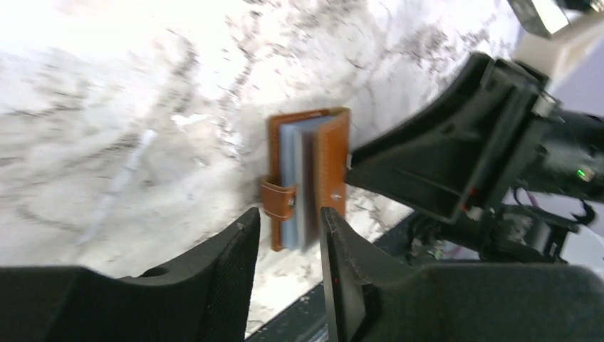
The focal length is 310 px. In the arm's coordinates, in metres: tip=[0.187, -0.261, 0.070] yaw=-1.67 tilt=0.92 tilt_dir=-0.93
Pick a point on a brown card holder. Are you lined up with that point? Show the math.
Brown card holder: at (330, 135)
Where the gripper would land, going straight down: (223, 183)
Gap right in the image ~ 0.061 m
Gap up in the image ~ 0.025 m
Image right, in the arm's axes = (cos(yaw), sin(yaw)) = (cos(-1.67), sin(-1.67)) = (-0.099, -0.995)
Image up, in the arm's axes = (-sin(yaw), cos(yaw)) = (0.995, -0.099)
Move = gap right * image right + gap up * image up = 0.061 * (-0.099, -0.995) + 0.025 * (0.995, -0.099) = (0.019, -0.063) m
New position = tip + move = (0.187, -0.261) + (0.019, -0.063) = (0.206, -0.324) m
Length of the move = sqrt(0.019**2 + (-0.063)**2) = 0.066 m
Lined up (within 0.02 m)? 0.066 >= 0.02, so no
